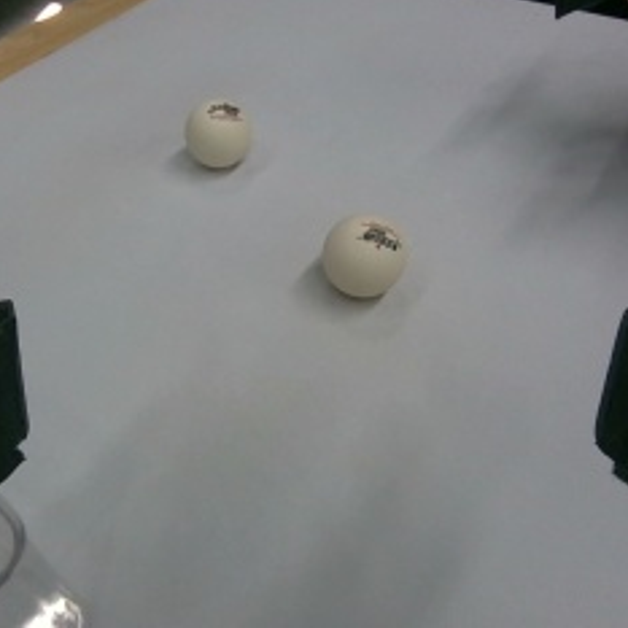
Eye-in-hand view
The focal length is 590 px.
Q1. Suppose someone rolled the white ball at (219, 128) directly at the ping-pong ball at (365, 257). Would it head toward the right or left of the photo?
A1. Right.

Q2. If I flick the white ball at (219, 128) sideways toward whichever left-or-right border of the image is closest, does it go left or right?
A2. Left.

